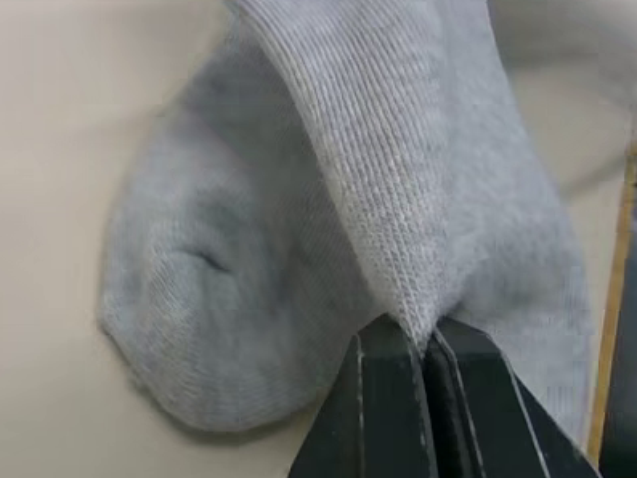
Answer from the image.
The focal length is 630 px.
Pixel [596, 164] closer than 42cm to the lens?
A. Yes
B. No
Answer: A.
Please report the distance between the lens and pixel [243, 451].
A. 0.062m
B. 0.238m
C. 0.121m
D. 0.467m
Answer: C.
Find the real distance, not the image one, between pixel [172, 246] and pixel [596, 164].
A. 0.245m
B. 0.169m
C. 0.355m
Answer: B.
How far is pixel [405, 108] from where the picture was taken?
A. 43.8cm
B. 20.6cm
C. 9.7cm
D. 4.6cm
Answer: C.
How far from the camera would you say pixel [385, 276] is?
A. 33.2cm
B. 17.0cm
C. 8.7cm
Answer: C.
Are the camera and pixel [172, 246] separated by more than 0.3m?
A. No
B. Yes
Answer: A.
